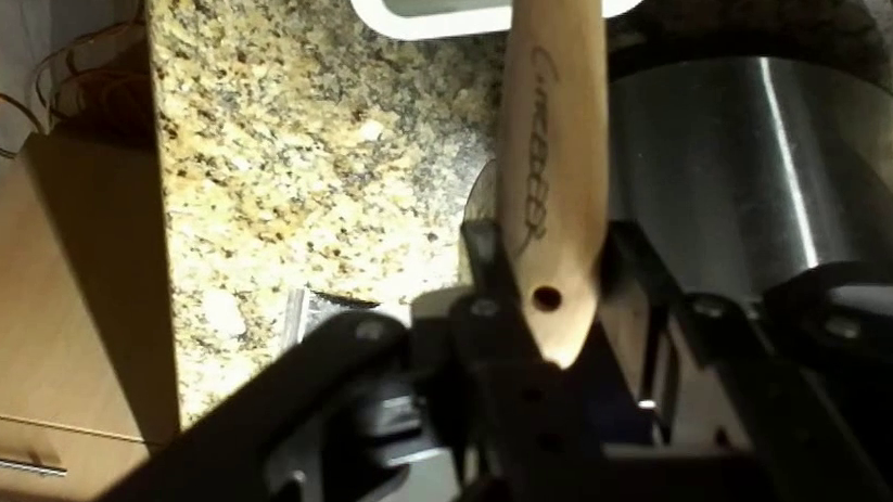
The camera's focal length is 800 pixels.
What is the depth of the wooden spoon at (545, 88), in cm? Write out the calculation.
True size ≈ 2.2 cm
Opposite edges: (502, 88), (607, 88)
Size in the image = 607 - 502 = 105 px
Distance from the camera = focal length * true size / size in the image = 800 * 2.2 / 105 = 16.8 cm
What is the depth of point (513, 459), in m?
0.087
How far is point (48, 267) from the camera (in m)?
1.460
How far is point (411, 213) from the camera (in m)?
0.536
